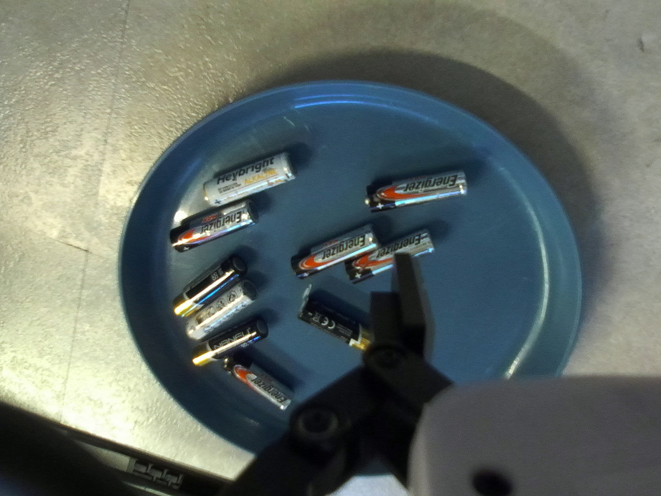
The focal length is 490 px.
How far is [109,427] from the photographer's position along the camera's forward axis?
361 mm

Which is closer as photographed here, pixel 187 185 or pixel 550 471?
pixel 550 471

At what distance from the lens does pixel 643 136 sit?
0.232 m

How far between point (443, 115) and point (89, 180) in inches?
7.66

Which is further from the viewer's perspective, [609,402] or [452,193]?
[452,193]

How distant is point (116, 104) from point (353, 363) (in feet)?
0.662

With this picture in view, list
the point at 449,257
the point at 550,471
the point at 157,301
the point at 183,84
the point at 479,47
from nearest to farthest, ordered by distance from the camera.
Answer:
the point at 550,471 < the point at 479,47 < the point at 183,84 < the point at 449,257 < the point at 157,301

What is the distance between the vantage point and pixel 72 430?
367 millimetres

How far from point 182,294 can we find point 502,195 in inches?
7.39

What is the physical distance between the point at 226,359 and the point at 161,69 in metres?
0.172

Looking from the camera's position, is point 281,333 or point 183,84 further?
point 281,333

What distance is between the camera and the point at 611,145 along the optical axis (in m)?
0.236

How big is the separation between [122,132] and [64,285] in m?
0.113

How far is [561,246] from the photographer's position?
0.817 feet

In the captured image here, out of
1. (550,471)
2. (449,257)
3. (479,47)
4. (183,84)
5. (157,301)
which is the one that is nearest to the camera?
(550,471)

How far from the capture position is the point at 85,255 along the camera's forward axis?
295 mm

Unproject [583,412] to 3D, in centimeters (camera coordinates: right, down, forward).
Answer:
(3.8, 2.4, 7.2)

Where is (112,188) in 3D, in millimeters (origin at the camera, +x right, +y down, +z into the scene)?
(-122, -34, 273)

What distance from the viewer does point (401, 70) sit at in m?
0.230

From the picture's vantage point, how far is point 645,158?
0.778 ft

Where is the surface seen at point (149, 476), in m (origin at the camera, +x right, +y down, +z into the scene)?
(-0.138, 0.174, 0.374)

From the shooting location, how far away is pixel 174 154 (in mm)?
235

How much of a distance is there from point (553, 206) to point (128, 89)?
8.65 inches
